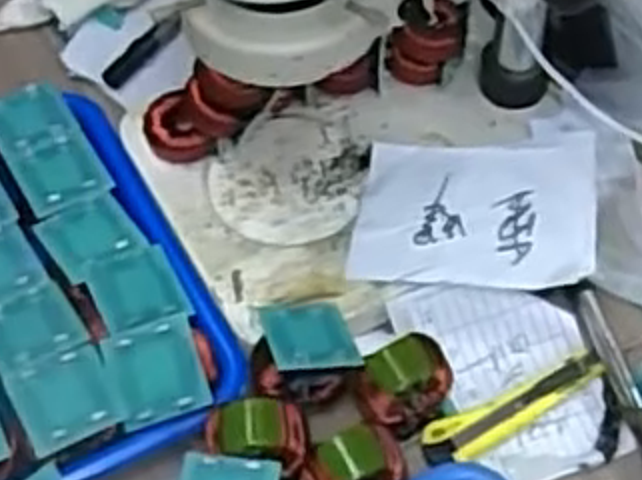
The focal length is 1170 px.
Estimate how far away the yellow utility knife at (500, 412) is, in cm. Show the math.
Edge pixels: (424, 454), (602, 371)
Physical size across the view ≈ 10.3 cm
Size in pixels = √((602 - 424)² + (454 - 371)²) = 196 px
Depth = focal length × physical size / size in pixels = 1170 × 10.3 / 196 = 61.5 cm
